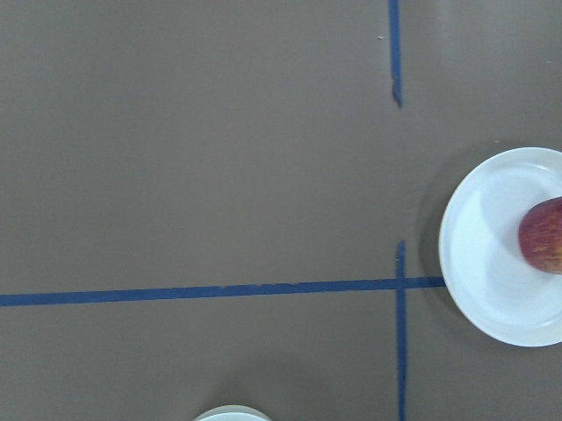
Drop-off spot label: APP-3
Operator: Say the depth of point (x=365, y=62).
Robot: about 36.2 centimetres
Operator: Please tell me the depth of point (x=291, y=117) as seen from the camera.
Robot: about 35.8 centimetres
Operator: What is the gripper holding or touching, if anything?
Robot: Nothing; no gripper is in view.
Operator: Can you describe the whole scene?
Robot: The view looks down on a plain grey surface crossed by blue lines. On the right, a white plate holding a reddish, round, apple-like object is partly cut off by the edge of the photo. The rim of another pale, rounded item peeks in at the bottom.
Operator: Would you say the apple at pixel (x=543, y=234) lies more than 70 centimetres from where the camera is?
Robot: no
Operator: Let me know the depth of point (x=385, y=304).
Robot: about 36.0 centimetres
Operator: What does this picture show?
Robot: A grey surface marked with blue lines, with a dark red round object on a white plate at the right and the edge of another white item at the bottom.
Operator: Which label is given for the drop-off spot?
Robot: APP-3
